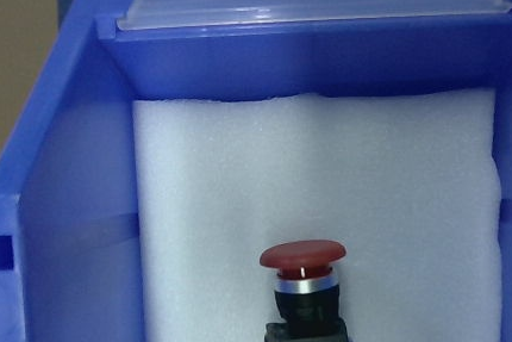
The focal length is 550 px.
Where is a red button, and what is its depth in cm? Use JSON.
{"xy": [298, 260], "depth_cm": 23.0}
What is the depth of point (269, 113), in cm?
26.0
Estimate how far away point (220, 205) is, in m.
0.265
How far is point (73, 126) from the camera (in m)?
0.199
